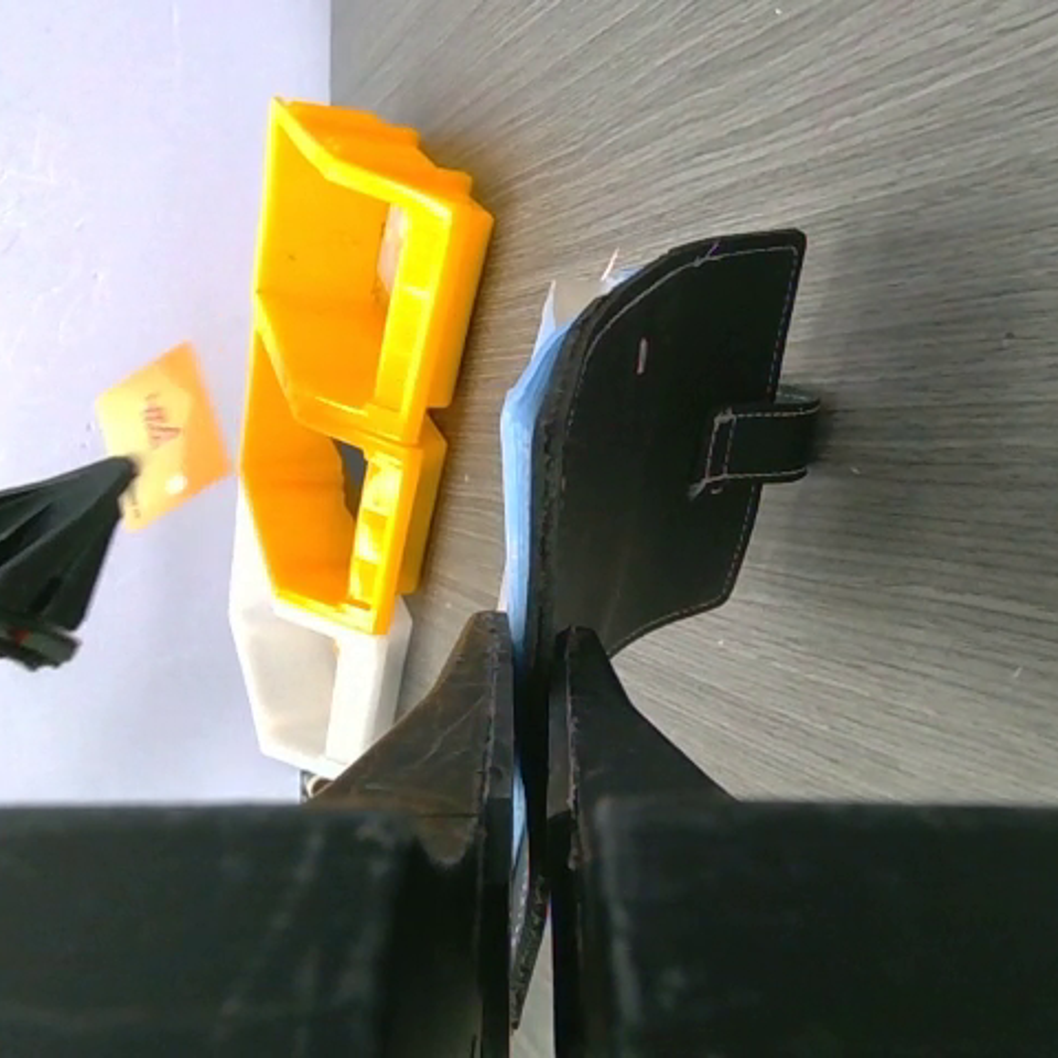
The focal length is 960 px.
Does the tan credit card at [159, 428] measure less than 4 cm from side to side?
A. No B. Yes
A.
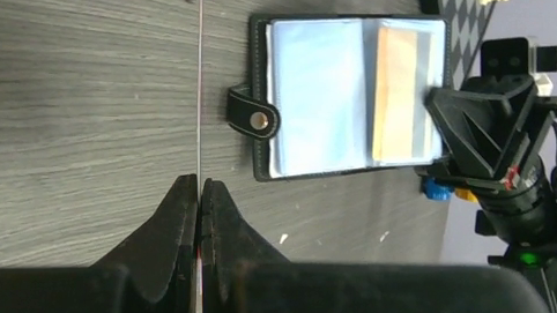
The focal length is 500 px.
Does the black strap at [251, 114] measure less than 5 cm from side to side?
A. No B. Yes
B.
